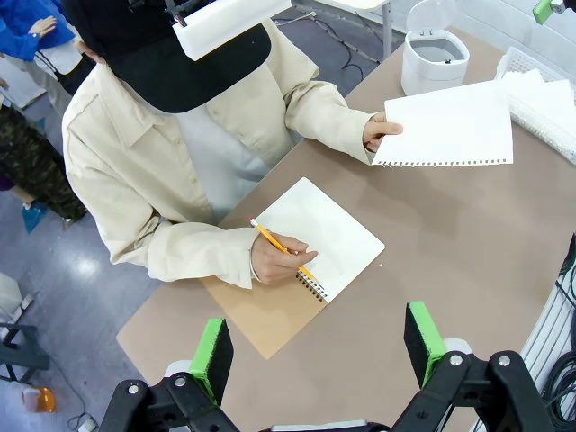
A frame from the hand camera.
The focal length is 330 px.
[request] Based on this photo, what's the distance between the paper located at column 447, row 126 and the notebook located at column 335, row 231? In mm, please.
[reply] 264
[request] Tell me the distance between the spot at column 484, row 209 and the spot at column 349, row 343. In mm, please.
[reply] 355
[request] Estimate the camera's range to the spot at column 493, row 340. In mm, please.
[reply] 448
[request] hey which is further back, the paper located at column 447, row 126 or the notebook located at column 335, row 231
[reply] notebook
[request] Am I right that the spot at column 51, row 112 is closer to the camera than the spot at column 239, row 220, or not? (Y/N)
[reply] N
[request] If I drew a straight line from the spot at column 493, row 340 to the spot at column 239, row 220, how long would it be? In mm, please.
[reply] 512
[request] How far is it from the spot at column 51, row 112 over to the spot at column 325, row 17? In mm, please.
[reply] 2582
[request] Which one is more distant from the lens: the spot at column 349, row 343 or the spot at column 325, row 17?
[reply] spot at column 325, row 17
